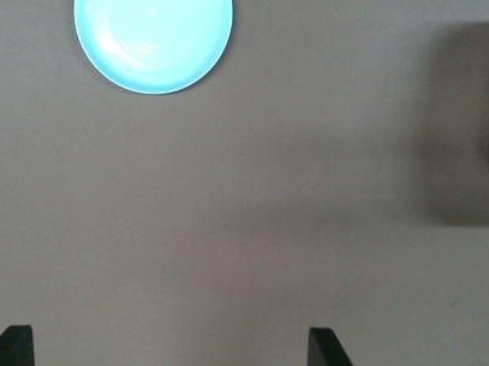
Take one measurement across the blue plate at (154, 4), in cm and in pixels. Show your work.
Actual size ≈ 18.6 cm
Edges: (75, 11), (232, 11)
Size in pixels = 232 − 75 = 157 px
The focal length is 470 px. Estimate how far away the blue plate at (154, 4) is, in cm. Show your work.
Depth = focal length × actual size / size in pixels = 470 × 18.6 / 157 = 55.7 cm
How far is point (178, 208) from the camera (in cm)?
60.7
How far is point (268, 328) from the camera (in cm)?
63.9
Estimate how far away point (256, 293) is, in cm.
63.0
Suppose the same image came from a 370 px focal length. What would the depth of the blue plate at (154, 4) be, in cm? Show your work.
Depth = focal length × actual size / size in pixels = 370 × 18.6 / 157 = 43.8 cm
